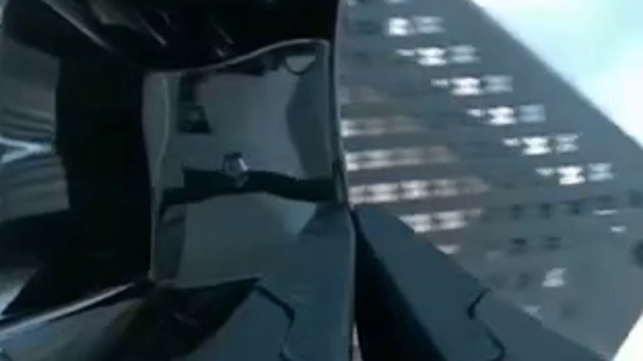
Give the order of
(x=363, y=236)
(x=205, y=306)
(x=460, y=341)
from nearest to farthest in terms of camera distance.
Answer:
(x=460, y=341) < (x=363, y=236) < (x=205, y=306)

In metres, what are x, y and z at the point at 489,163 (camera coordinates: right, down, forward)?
(0.056, -0.006, 0.228)

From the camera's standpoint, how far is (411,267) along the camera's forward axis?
0.082 meters

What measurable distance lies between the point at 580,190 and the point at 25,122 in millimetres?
181

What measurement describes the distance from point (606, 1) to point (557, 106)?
1.266m

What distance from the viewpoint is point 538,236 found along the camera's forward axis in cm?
23.1

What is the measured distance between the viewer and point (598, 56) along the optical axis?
133.4 cm

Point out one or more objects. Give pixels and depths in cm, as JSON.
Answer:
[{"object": "square mini plate", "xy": [172, 135], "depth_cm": 12.9}]

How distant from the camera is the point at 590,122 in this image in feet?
0.776

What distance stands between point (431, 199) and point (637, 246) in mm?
75

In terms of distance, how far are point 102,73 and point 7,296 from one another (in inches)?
1.80

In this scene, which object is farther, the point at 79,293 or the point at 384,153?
the point at 384,153

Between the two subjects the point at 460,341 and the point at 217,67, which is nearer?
the point at 460,341

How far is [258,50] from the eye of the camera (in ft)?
0.414

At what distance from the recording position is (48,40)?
127 mm

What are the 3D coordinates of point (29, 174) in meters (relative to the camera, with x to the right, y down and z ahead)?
(-0.057, -0.001, 0.128)

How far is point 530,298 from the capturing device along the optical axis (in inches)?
9.04

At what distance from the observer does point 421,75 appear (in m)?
0.225
